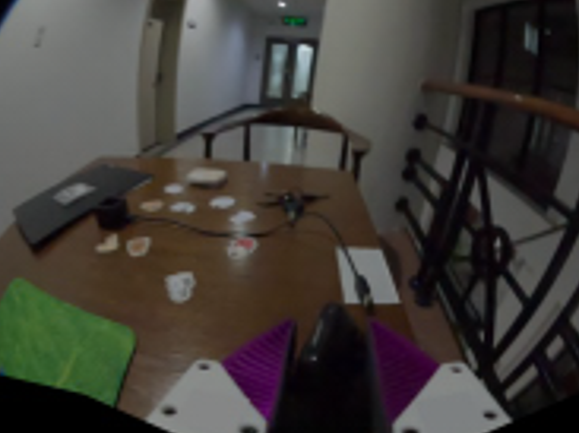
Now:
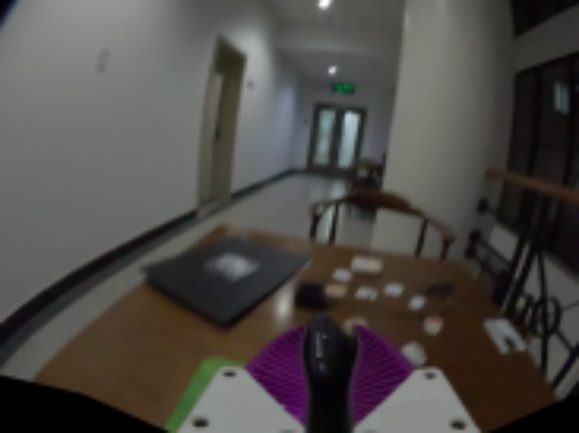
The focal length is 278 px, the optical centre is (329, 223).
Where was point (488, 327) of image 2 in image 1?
[339, 257]
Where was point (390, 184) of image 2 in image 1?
[317, 106]
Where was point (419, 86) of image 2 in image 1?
[345, 0]
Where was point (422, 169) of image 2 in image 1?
[348, 83]
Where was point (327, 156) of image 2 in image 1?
[280, 89]
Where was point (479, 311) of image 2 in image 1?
[339, 232]
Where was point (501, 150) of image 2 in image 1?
[443, 63]
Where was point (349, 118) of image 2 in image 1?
[302, 50]
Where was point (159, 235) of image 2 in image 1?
hidden
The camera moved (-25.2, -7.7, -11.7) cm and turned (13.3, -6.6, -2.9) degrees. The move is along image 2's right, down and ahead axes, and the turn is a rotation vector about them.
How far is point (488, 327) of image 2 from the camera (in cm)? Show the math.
In image 1: (339, 257)
Lens distortion: too large to triangulate
Estimated depth ~ 43.2 cm
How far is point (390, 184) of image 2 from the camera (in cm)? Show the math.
In image 1: (317, 106)
Lens distortion: too large to triangulate
Estimated depth ~ 175.4 cm
